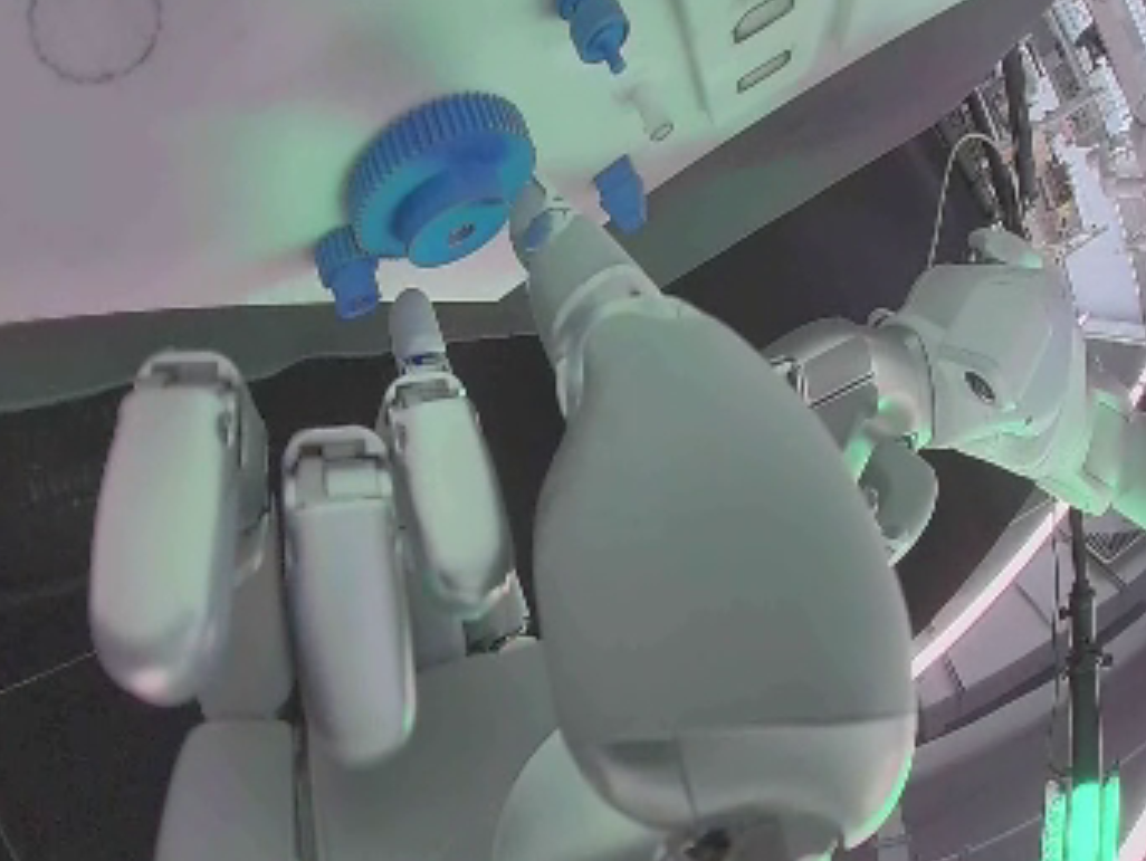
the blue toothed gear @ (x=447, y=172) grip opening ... 6 cm.
